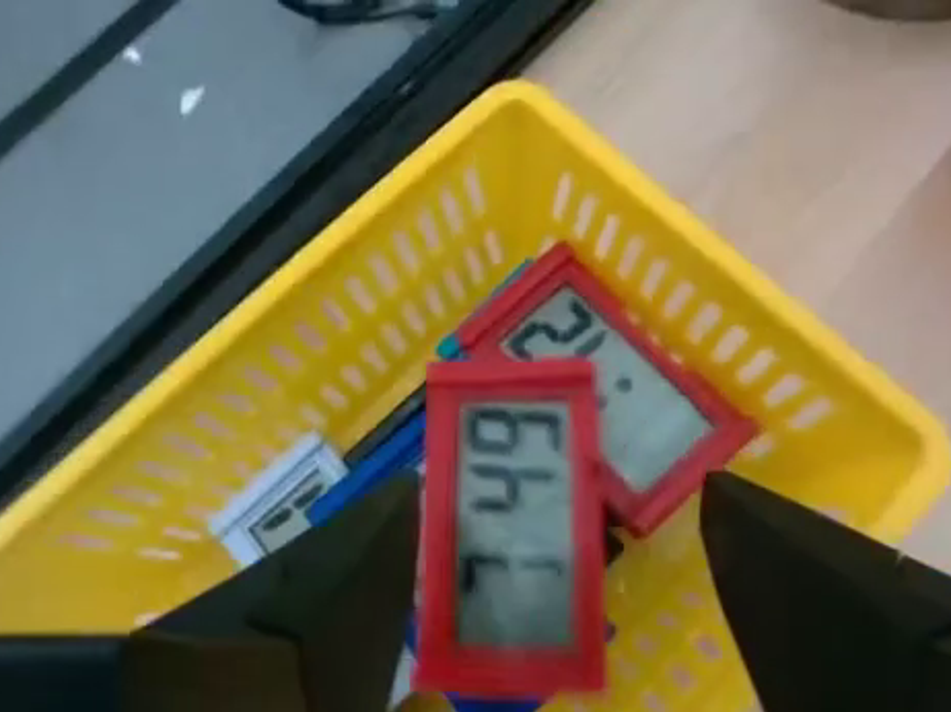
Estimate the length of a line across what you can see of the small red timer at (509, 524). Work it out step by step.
True size ≈ 5.2 cm
Edges: (509, 363), (509, 698)
Size in the image = 698 − 363 = 335 px
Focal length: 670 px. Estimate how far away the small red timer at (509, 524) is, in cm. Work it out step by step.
Depth = focal length × true size / size in the image = 670 × 5.2 / 335 = 10.4 cm
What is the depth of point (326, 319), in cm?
14.7
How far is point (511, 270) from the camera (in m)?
0.18
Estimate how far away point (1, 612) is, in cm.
12.9
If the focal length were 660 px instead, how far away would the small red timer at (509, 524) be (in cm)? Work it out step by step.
Depth = focal length × true size / size in the image = 660 × 5.2 / 335 = 10.2 cm
